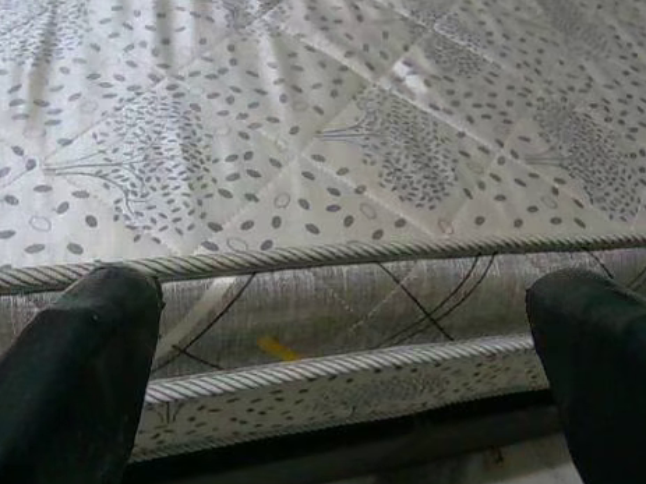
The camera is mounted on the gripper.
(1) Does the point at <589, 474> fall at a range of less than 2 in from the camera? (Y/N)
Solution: N
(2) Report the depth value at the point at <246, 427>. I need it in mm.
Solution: about 385 mm
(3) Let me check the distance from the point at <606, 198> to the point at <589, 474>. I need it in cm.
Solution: about 34.9 cm
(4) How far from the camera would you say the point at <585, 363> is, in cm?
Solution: about 8.4 cm
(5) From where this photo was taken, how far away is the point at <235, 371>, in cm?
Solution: about 31.4 cm
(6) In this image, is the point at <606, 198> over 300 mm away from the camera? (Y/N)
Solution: Y
